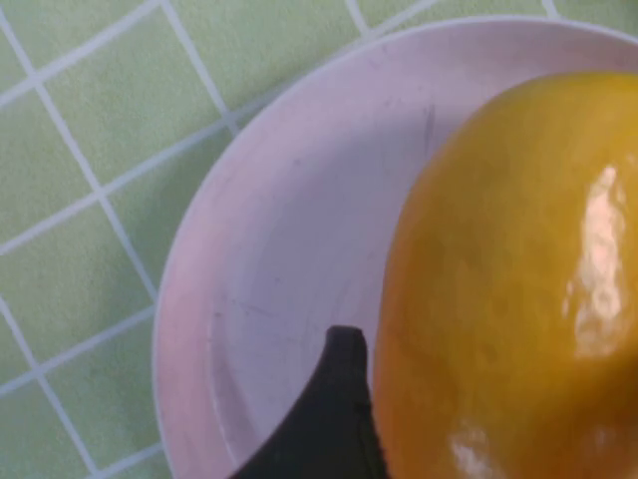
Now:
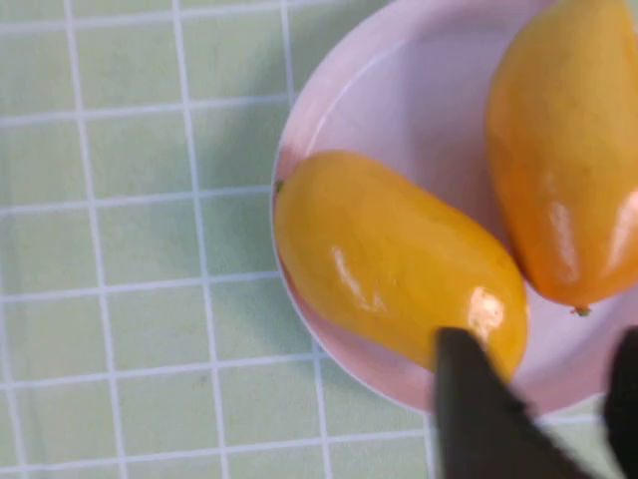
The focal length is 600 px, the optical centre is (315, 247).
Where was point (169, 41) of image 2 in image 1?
out of view
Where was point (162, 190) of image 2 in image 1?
out of view
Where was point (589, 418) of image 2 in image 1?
on the gripper
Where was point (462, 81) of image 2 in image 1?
[369, 200]
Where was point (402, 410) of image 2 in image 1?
out of view
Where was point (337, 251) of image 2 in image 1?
out of view
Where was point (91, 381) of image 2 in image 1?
out of view
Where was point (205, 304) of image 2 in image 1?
out of view
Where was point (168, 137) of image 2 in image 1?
[31, 418]
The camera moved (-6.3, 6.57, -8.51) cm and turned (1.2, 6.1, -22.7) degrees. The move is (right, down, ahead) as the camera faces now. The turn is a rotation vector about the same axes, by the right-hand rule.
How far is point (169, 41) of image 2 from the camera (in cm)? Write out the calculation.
Match in image 1: out of view, so can't triangulate
Depth ≈ 27.0 cm
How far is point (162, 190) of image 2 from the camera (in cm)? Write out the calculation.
Match in image 1: out of view, so can't triangulate
Depth ≈ 27.4 cm
